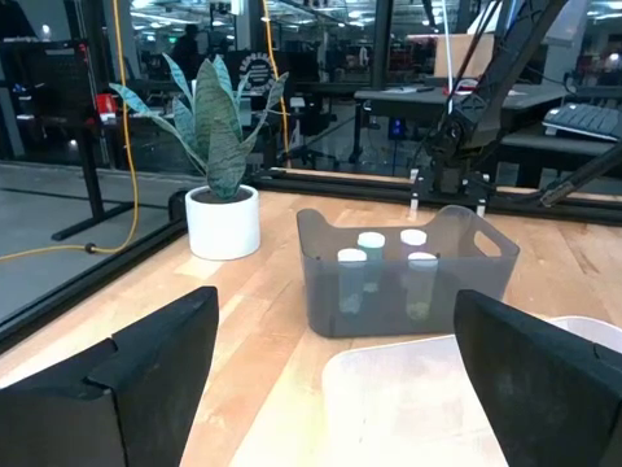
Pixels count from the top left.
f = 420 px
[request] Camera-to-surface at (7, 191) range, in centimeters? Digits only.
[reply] 336.7
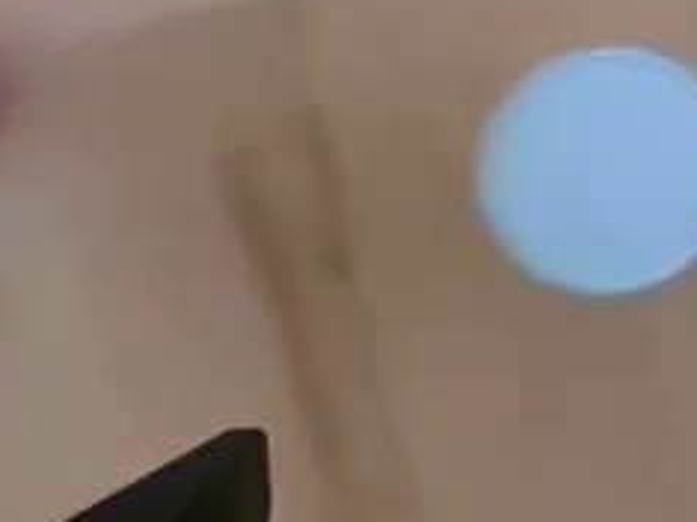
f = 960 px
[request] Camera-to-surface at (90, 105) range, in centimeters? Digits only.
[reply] 17.6
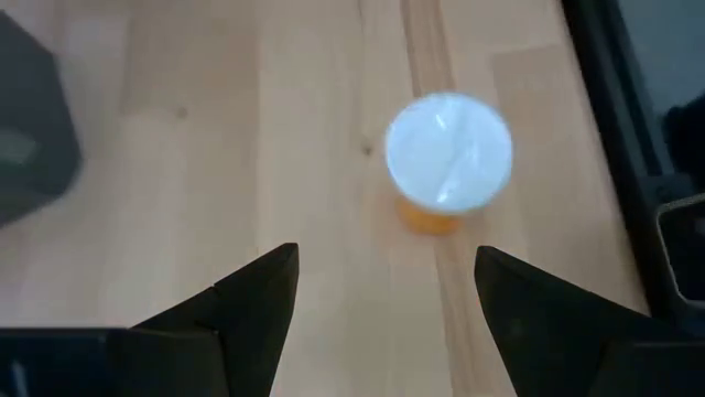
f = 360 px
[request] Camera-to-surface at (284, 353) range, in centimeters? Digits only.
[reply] 18.7
